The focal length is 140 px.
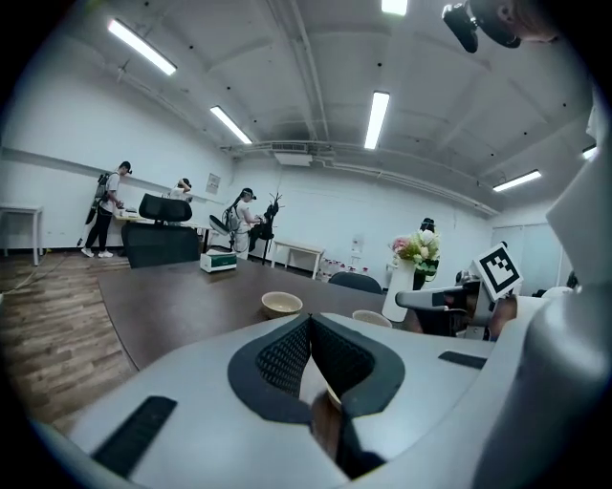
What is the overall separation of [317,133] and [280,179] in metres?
1.556

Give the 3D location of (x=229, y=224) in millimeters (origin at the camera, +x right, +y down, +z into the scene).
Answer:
(-1244, -300, 2166)

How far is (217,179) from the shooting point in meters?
3.578

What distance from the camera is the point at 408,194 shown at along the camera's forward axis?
10.060 ft

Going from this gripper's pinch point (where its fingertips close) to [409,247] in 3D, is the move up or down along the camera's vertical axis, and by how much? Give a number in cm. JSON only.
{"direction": "up", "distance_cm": 3.9}

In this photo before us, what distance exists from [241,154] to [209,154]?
98.9 centimetres

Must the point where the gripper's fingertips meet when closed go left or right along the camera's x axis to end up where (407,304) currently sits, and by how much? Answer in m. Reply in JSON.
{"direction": "right", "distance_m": 0.149}

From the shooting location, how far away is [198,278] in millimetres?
479

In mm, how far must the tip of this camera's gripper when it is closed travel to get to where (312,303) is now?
442

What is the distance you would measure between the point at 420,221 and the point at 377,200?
1.205 m

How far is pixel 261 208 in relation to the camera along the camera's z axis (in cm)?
390.6

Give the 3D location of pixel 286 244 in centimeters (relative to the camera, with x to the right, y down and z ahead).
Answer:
(-38.5, 1.1, 278.9)

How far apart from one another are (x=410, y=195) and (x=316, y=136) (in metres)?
2.678

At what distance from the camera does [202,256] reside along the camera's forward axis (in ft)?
1.886

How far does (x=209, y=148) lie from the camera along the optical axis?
9.755ft

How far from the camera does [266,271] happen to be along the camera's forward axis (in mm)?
776

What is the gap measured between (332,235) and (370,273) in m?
1.287

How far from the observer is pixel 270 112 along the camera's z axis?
2.336 m

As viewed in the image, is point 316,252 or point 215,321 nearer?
point 215,321

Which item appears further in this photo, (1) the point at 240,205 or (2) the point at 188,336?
(1) the point at 240,205

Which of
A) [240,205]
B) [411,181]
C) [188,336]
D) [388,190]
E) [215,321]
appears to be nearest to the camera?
[188,336]

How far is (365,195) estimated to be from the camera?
10.853 ft

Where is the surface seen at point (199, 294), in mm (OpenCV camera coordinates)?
(-334, 161, 379)

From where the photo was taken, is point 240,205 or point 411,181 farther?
point 411,181

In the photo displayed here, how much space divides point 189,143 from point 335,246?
4.282 m

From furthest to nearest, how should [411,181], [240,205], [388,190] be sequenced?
[388,190]
[411,181]
[240,205]

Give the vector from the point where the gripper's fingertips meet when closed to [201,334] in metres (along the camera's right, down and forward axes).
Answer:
(-0.230, 0.141, 0.126)
